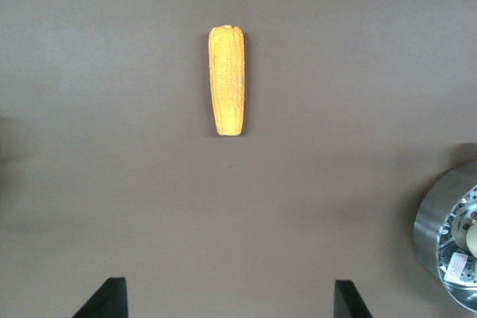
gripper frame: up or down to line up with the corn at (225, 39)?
up
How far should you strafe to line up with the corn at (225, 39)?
left: 1.2in
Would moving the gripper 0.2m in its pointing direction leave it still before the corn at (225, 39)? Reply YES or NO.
YES
